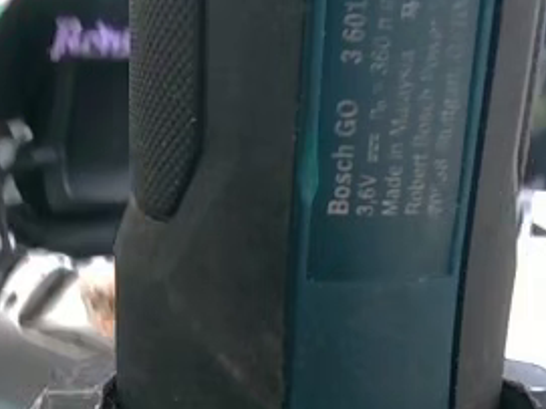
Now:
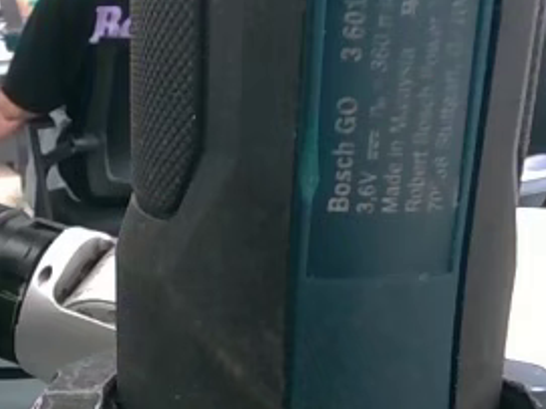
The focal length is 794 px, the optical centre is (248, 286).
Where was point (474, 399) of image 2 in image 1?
on the gripper
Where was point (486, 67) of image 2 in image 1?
on the gripper
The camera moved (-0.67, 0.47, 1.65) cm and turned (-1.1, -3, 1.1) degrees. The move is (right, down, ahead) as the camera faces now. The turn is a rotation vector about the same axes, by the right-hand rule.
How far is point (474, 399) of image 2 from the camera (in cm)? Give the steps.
Same point in image 1: it moves with the camera, so can't triangulate
Depth: about 7.0 cm
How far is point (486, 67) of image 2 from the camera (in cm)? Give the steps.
Same point in image 1: it moves with the camera, so can't triangulate
Depth: about 6.1 cm
